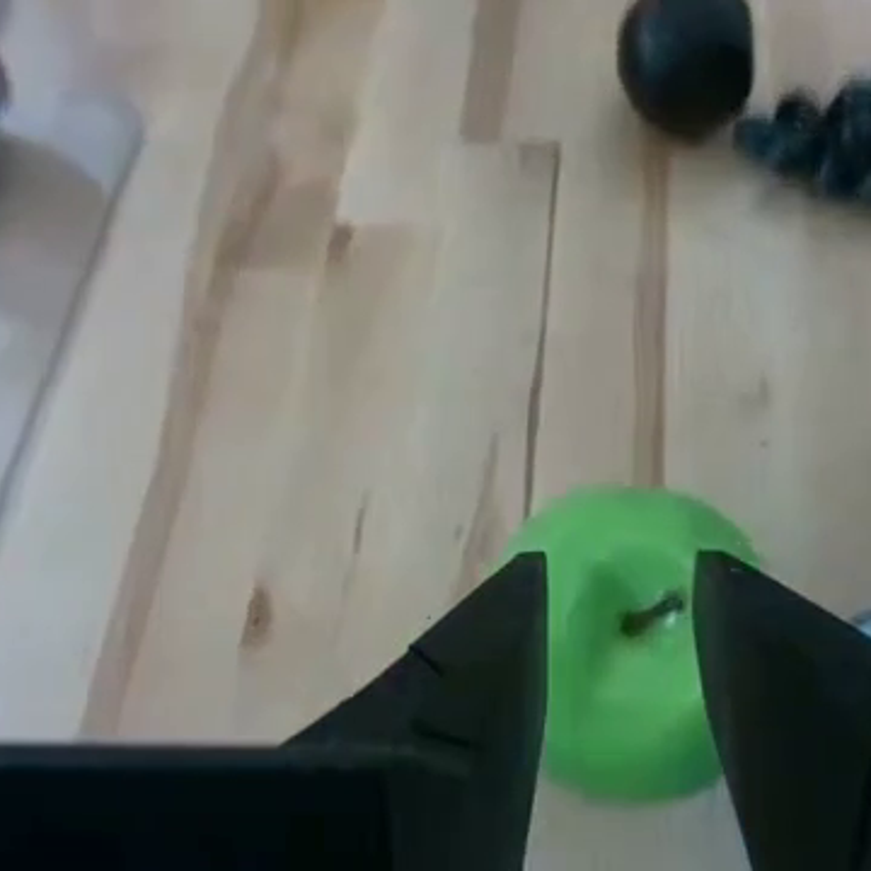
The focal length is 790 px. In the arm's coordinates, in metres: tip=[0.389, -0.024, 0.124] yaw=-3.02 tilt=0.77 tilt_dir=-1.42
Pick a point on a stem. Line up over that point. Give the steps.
Stem: at (639, 620)
Where the gripper would land: (608, 657)
Gap right in the picture ≈ 0.008 m
Gap up in the picture ≈ 0.008 m
Picture right, in the arm's axes = (cos(yaw), sin(yaw)) = (cos(-3.02), sin(-3.02)) = (-0.993, -0.121)
Picture up, in the arm's axes = (-sin(yaw), cos(yaw)) = (0.121, -0.993)
Move = gap right · picture right + gap up · picture up = 0.008 · (-0.993, -0.121) + 0.008 · (0.121, -0.993) = (-0.007, -0.009) m
Goal = tip + move = (0.389, -0.024) + (-0.007, -0.009) = (0.382, -0.033) m
Length of the move = √((-0.007)² + (-0.009)²) = 0.011 m
Lined up before the move (within 0.02 m)? 0.011 < 0.02, so yes
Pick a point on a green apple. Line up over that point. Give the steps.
Green apple: at (620, 535)
Where the gripper would land: (608, 657)
Gap right in the picture ≈ 0.003 m
Gap up in the picture ≈ 0.026 m
Picture right, in the arm's axes = (cos(yaw), sin(yaw)) = (cos(-3.02), sin(-3.02)) = (-0.993, -0.121)
Picture up, in the arm's axes = (-sin(yaw), cos(yaw)) = (0.121, -0.993)
Move = gap right · picture right + gap up · picture up = 0.003 · (-0.993, -0.121) + 0.026 · (0.121, -0.993) = (0.000, -0.026) m
Goal = tip + move = (0.389, -0.024) + (0.000, -0.026) = (0.389, -0.050) m
Length of the move = √(0.000² + (-0.026)²) = 0.026 m
Lined up before the move (within 0.02 m)? 0.026 ≥ 0.02, so no
